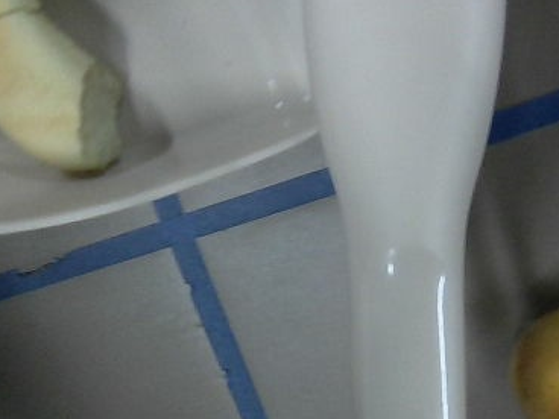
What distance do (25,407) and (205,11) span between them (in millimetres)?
170

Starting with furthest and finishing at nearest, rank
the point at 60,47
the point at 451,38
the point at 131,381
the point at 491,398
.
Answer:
the point at 131,381 > the point at 491,398 > the point at 60,47 > the point at 451,38

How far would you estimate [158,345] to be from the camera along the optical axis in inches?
10.51

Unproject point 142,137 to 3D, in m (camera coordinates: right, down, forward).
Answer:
(-0.044, -0.023, 0.238)

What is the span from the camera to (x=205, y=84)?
0.230m

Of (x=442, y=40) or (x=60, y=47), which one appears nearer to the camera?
(x=442, y=40)

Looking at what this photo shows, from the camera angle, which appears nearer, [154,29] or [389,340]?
[389,340]

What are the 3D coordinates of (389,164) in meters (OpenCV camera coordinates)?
(0.021, -0.009, 0.135)

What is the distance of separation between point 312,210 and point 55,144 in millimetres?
84

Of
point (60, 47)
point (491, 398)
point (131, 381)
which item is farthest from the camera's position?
point (131, 381)

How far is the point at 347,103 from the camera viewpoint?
13.6cm

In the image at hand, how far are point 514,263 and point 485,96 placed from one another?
117 mm

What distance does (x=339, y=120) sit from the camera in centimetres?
13.8

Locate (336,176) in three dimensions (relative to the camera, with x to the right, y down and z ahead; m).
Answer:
(0.012, -0.007, 0.143)

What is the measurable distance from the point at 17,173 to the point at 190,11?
78 millimetres

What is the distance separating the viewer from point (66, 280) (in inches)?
10.46

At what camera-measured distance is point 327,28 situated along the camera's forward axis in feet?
0.446

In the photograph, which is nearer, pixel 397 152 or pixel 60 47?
pixel 397 152

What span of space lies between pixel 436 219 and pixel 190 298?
0.470 ft

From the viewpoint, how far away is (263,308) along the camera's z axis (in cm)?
25.6

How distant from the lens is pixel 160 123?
0.236 meters

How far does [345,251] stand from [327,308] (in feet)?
0.076

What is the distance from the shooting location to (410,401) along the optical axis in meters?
0.134
